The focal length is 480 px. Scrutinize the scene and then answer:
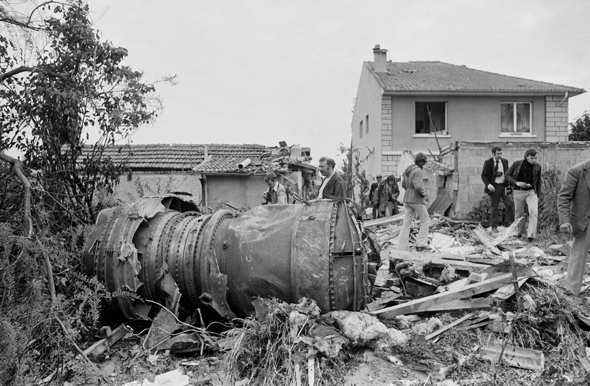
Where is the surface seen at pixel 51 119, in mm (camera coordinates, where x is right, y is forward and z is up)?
(-2821, 5594, 852)

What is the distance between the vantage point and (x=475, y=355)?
396 cm

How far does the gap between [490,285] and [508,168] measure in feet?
19.3

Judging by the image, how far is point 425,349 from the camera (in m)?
3.96

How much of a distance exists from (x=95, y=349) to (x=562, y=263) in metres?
6.67

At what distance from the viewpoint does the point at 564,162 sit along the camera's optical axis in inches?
493

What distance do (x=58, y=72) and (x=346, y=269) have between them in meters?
3.93

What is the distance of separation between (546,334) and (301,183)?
47.1 ft

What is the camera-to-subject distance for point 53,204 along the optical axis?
213 inches

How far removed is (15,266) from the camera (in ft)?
13.6

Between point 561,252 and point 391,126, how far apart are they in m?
13.3

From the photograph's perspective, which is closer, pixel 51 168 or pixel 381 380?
pixel 381 380

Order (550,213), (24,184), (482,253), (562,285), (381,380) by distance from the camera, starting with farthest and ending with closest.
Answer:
(550,213)
(482,253)
(562,285)
(24,184)
(381,380)

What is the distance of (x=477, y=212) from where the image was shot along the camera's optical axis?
12648 mm

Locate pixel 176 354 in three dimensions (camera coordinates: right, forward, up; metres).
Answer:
(-1.11, 4.53, -1.52)

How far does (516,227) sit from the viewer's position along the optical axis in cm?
996

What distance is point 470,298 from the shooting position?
4957 millimetres

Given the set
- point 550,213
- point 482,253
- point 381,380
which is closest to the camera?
point 381,380

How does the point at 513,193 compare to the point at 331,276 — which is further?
the point at 513,193

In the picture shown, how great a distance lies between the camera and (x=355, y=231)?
4492 millimetres

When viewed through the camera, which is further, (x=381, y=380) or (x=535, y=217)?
(x=535, y=217)

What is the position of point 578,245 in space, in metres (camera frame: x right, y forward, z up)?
(3.10, 5.28, -0.58)

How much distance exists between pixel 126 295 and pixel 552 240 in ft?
26.4
